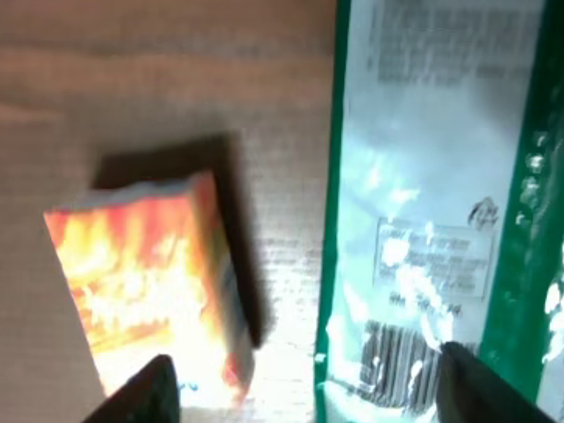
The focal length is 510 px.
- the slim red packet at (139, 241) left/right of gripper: Left
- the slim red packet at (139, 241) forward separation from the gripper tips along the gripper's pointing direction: 0.060 meters
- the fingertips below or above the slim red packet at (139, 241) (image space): Below
